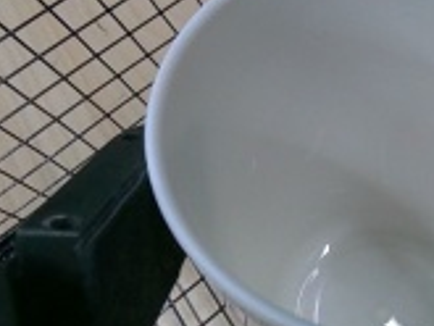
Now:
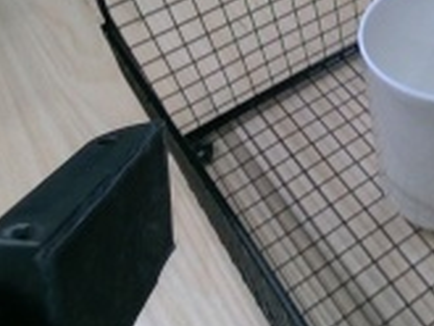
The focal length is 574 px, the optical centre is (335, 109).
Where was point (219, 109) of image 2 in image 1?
[59, 180]
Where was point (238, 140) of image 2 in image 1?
hidden
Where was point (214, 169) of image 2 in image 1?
hidden
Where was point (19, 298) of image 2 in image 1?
on the gripper
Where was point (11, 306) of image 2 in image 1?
on the gripper
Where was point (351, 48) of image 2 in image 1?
hidden
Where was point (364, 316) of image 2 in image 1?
out of view
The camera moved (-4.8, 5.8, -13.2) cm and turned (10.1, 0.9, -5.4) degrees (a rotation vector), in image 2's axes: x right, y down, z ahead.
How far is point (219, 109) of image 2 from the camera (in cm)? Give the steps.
Match in image 1: (59, 180)
Lens distortion: small
With the camera's turn undone = (59, 180) rotated by (-10.1, -0.9, 5.4) degrees = (27, 259)
Shift in x = 27 - 219 = -192 px
Pixels from centre = 27 - 335 = -308 px
Depth = (focal length * move right - pixels from centre * move ahead) / shift = (574 * (-4.8) - (-308) * (-13.2)) / (-192) = (-2755.2 - 4065.6) / (-192) = -6820.8 / (-192) = 35.5 cm
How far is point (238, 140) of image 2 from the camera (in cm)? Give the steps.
Match in image 1: hidden, so can't triangulate
Depth by eye ~ 33.4 cm
